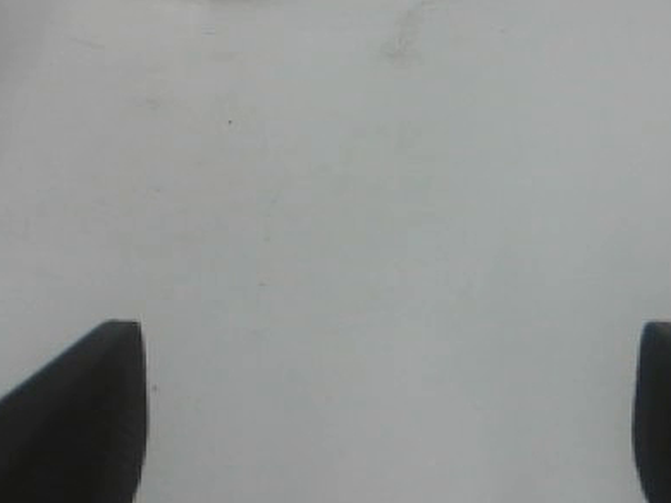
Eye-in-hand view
the spot at (x=369, y=73) camera range = 0.481 m
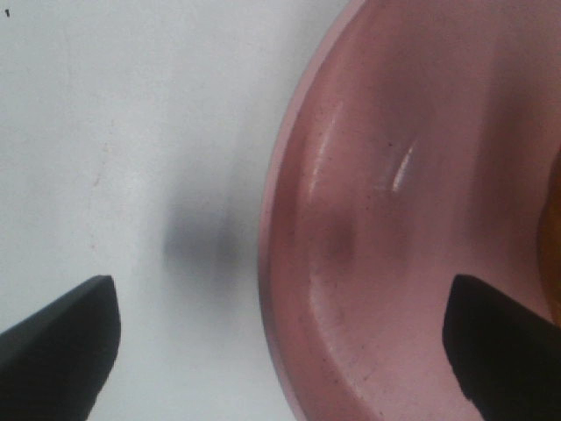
the spot at (x=234, y=200) camera range = 0.147 m
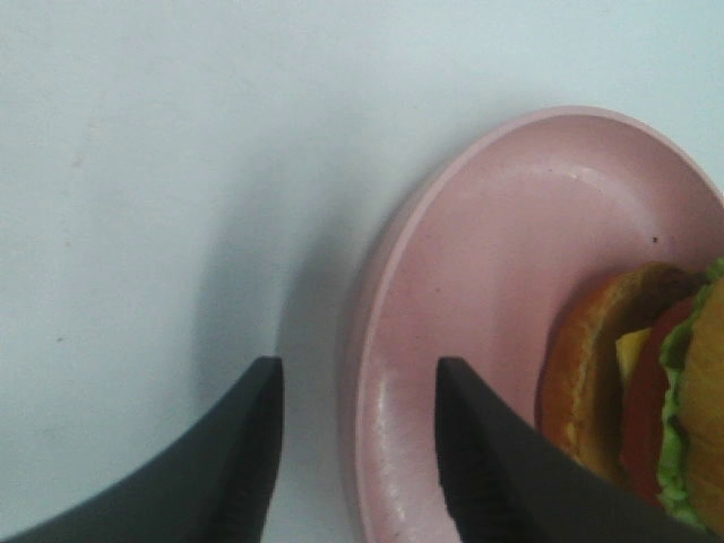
the spot at (x=353, y=430) camera range = 0.169 m
